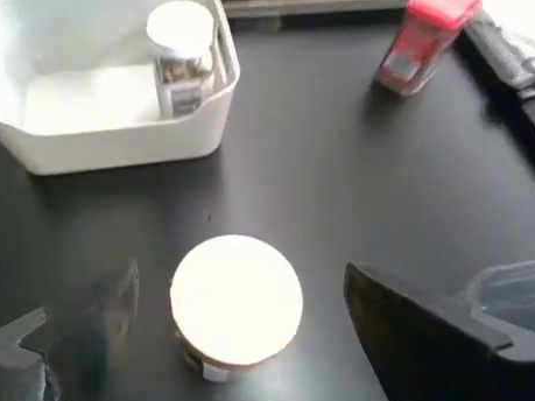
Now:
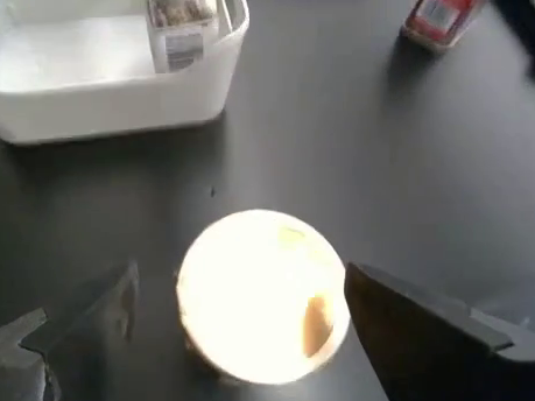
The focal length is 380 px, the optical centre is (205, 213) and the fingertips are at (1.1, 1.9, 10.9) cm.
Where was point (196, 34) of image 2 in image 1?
[196, 88]
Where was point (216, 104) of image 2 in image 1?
[212, 142]
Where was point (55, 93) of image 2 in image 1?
[77, 135]
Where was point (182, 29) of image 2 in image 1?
[184, 84]
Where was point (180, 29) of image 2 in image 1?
[182, 84]
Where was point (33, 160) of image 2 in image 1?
[53, 187]
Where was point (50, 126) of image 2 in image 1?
[71, 161]
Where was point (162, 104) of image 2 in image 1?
[166, 142]
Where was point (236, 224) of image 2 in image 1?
[222, 242]
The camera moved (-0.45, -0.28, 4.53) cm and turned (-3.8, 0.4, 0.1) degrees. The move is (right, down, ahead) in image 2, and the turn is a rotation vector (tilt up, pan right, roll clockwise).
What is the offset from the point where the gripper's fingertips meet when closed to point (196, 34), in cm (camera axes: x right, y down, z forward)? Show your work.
Match in image 1: (196, 88)
Lens distortion: small
Corrected for the turn = (196, 88) rotated by (3.8, -0.4, -0.1) degrees = (193, 59)
Disparity in y = 59 − 34 = 25 px
Pixels from centre = 59 − 213 = -154 px
Depth = (focal length × move down − pixels from centre × move ahead) ÷ disparity = (380 × (-0.28) − (-154) × 4.53) ÷ 25 = (-106.4 − (-697.62)) ÷ 25 = 591.22 ÷ 25 = 23.6 cm
Right of the camera = (x − centre x) × depth ÷ focal length = (196 − 205) × 23.6 ÷ 380 = -0.6 cm
Down from the camera = (y − centre y) × depth ÷ focal length = (34 − 213) × 23.6 ÷ 380 = -11.1 cm
From the fingertips = (right, down, depth) − fingertips = (-0.6, -11.1, 23.6) − (1.1, 1.9, 10.9) = (-1.7, -13.0, 12.7) cm
Would the fingertips close on that exact spot? no
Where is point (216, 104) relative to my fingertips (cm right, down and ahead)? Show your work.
Match in image 1: (212, 142)
Lens distortion: small
Corrected for the turn = (212, 142) rotated by (3.8, -0.4, -0.1) degrees = (209, 116)
Disparity in y = 116 − 104 = 12 px
Pixels from centre = 116 − 213 = -97 px
Depth = (focal length × move down − pixels from centre × move ahead) ÷ disparity = (380 × (-0.28) − (-97) × 4.53) ÷ 12 = (-106.4 − (-439.41)) ÷ 12 = 333.01 ÷ 12 = 27.8 cm
Right of the camera = (x − centre x) × depth ÷ focal length = (216 − 205) × 27.8 ÷ 380 = 0.8 cm
Down from the camera = (y − centre y) × depth ÷ focal length = (104 − 213) × 27.8 ÷ 380 = -8.0 cm
From the fingertips = (right, down, depth) − fingertips = (0.8, -8.0, 27.8) − (1.1, 1.9, 10.9) = (-0.3, -9.9, 16.9) cm
Would the fingertips close on that exact spot? no
